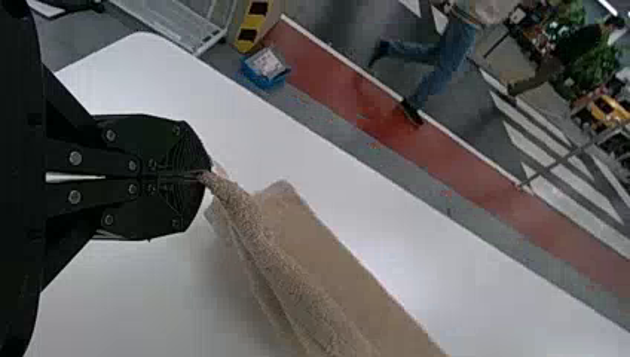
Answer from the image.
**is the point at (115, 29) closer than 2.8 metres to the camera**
yes

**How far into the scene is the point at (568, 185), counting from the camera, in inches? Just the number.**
165.7

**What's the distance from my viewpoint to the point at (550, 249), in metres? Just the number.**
2.776

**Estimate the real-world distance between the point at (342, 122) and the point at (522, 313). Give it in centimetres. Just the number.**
179.9

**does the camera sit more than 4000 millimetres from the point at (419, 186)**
no

